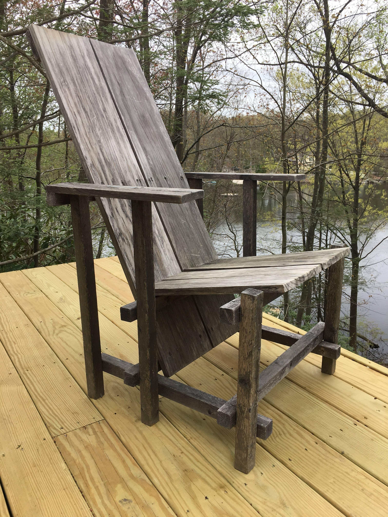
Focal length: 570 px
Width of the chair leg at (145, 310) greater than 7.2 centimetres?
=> No
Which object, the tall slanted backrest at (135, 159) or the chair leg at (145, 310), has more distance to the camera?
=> The tall slanted backrest
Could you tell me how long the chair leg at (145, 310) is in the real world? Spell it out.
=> Forty-seven centimetres
